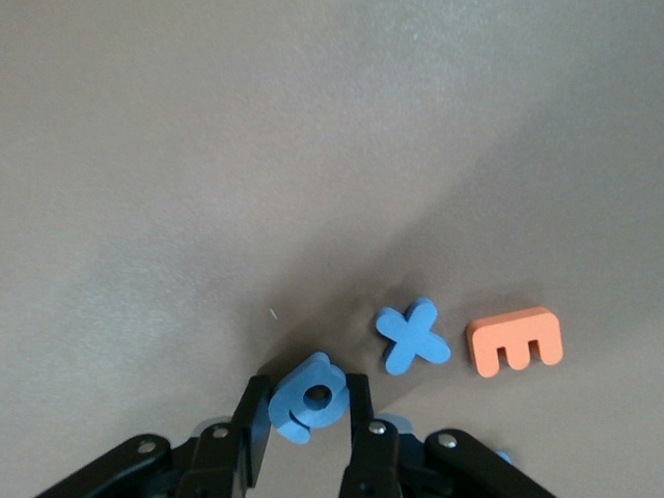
lens-to-round blue letter at x=312, y=396 distance:
0.155 m.
depth reading for point x=313, y=281:
0.150 m.
camera range to point x=619, y=358:
0.154 m.
distance from camera to point x=233, y=56:
0.135 m.
point x=260, y=243 depth from viewpoint:
0.147 m.
